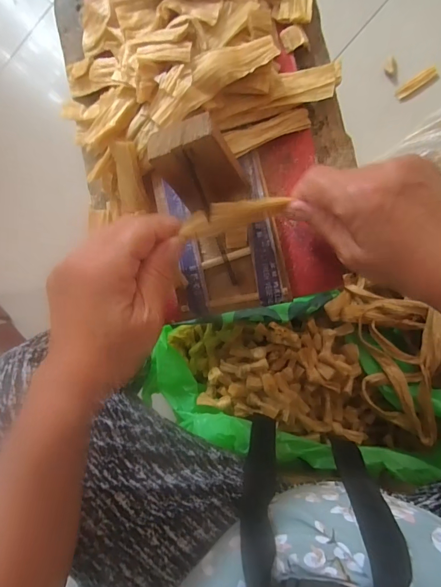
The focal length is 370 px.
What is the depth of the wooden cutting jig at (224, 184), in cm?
25.7
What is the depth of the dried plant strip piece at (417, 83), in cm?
70.0
